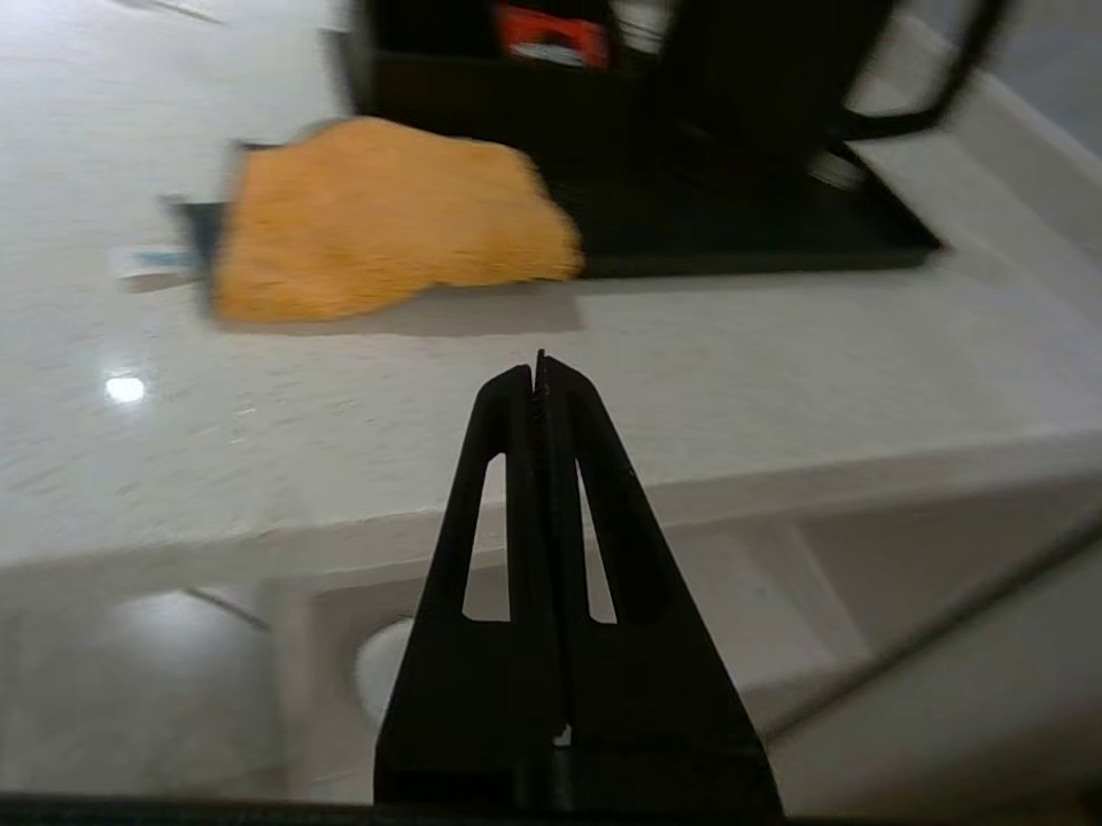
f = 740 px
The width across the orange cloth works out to 0.165 m.
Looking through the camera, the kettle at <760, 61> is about 0.414 m away.
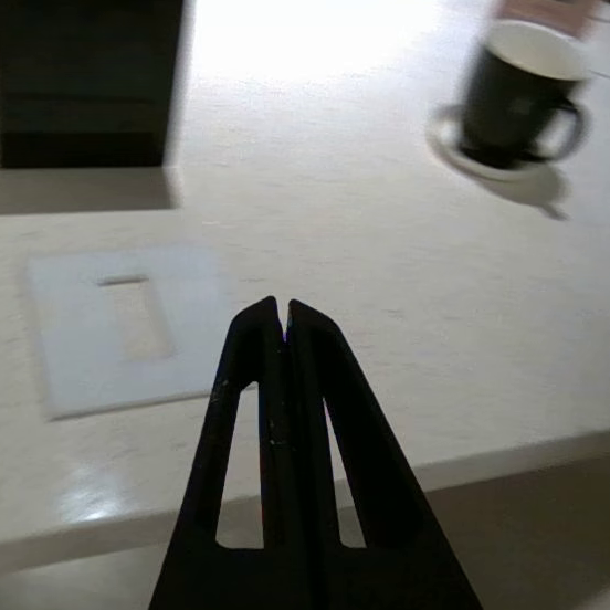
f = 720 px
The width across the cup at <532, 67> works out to 0.093 m.
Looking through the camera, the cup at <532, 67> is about 0.606 m away.
